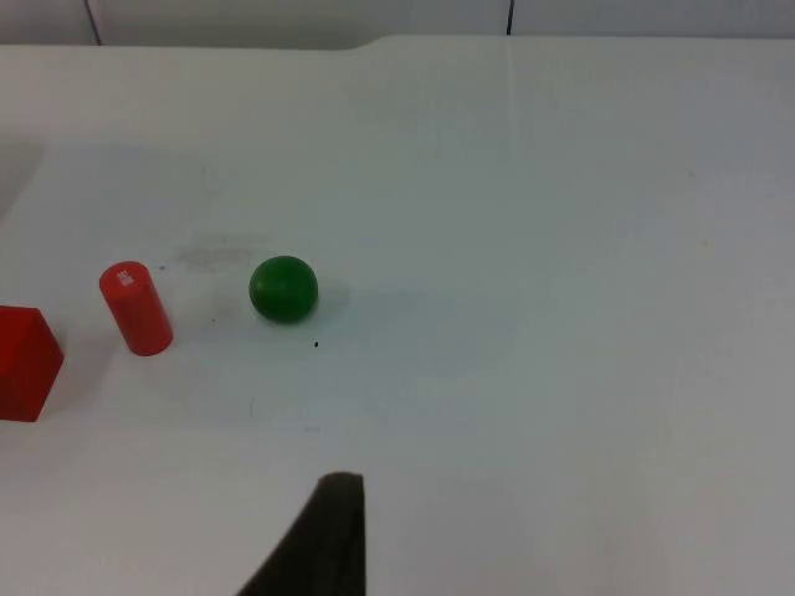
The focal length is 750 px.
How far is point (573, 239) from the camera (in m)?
0.554
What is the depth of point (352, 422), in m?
0.450
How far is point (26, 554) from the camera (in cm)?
39.8
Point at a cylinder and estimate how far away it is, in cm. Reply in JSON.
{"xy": [138, 309], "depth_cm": 44.8}
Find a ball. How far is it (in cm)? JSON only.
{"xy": [283, 289], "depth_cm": 47.5}
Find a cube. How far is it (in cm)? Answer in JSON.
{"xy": [25, 360], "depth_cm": 43.3}
